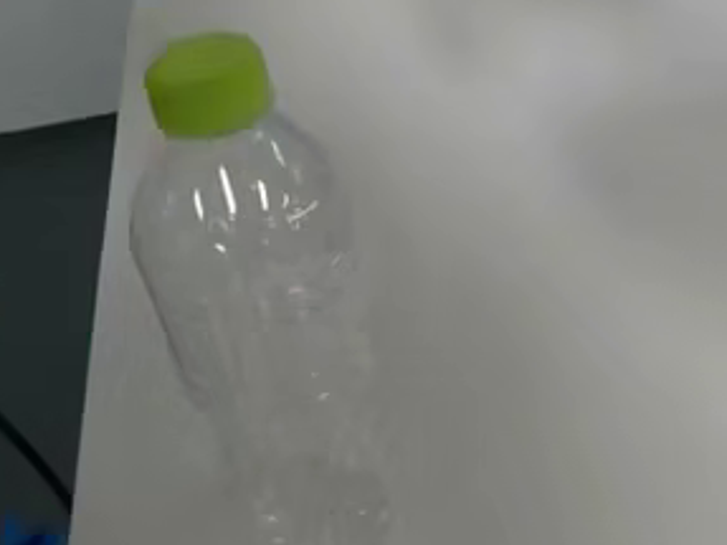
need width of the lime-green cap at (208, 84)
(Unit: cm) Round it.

3 centimetres.

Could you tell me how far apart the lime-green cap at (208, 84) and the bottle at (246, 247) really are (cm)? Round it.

4 centimetres.

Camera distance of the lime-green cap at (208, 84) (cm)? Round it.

25 centimetres.

